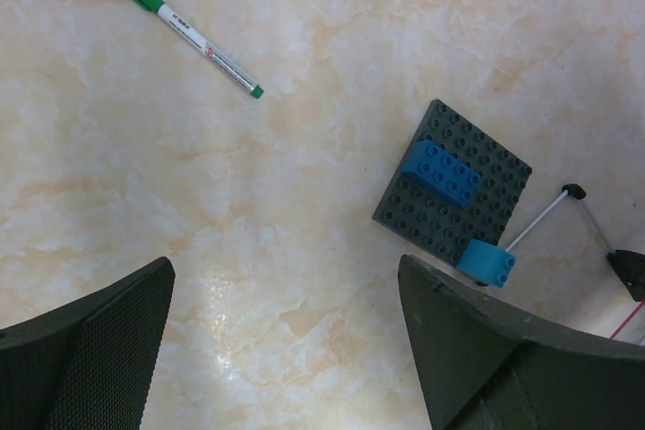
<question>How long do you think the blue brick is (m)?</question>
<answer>0.068 m or so.</answer>
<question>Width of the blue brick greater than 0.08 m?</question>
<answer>No</answer>
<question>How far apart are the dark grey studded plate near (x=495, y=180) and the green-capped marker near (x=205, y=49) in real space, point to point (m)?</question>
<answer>0.291 m</answer>
